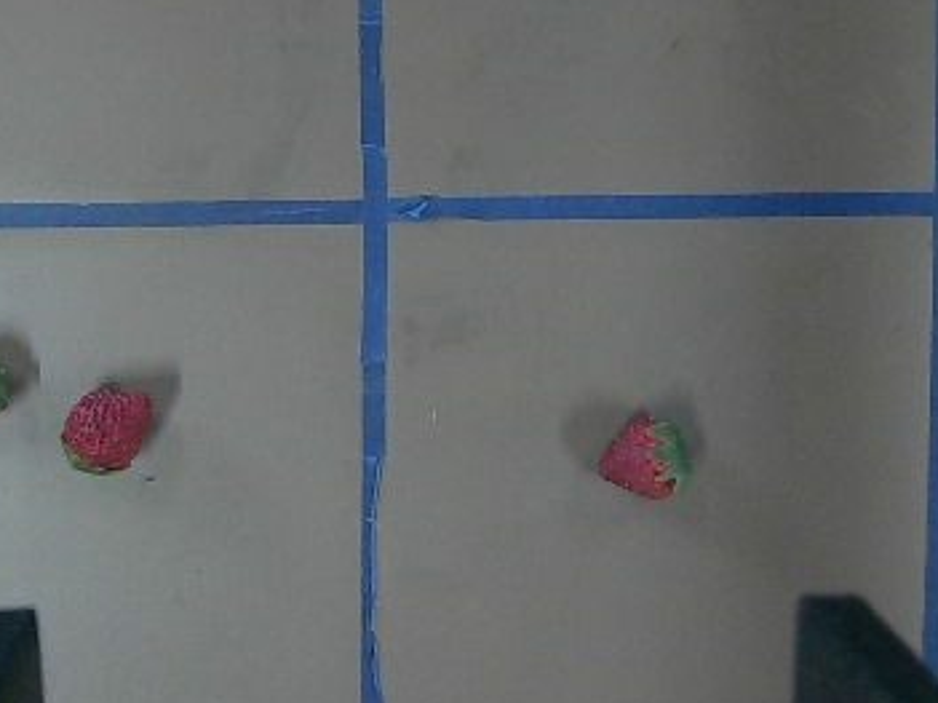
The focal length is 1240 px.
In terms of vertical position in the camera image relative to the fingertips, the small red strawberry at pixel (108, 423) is further up.
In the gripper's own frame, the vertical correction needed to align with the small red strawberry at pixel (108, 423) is 2.7 in down.
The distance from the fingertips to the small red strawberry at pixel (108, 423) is 13.2 in.
